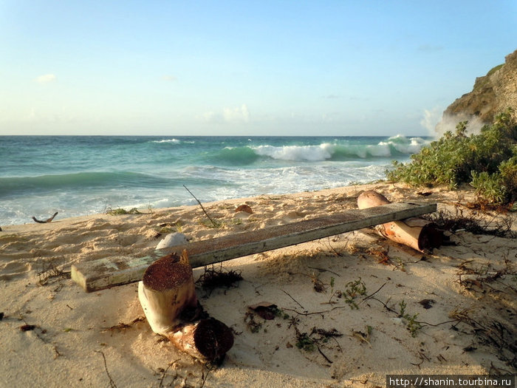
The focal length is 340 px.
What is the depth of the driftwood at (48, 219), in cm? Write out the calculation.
Edges: (31, 218), (58, 212)
Real span ≈ 40.6 cm
Span in the image = √((58 - 31)² + (218 - 212)²) = 28 px
Distance from the camera = focal length × real span / span in the image = 340 × 40.6 / 28 = 493.0 cm
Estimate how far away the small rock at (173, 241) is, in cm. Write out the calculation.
Edges: (156, 246), (188, 240)
Real span ≈ 28.3 cm
Span in the image = √((188 - 156)² + (246 - 240)²) = 33 px
Distance from the camera = focal length × real span / span in the image = 340 × 28.3 / 33 = 291.6 cm
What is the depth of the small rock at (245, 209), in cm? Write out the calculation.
Edges: (234, 209), (253, 212)
Real span ≈ 27.4 cm
Span in the image = √((253 - 234)² + (212 - 209)²) = 19 px
Distance from the camera = focal length × real span / span in the image = 340 × 27.4 / 19 = 490.3 cm
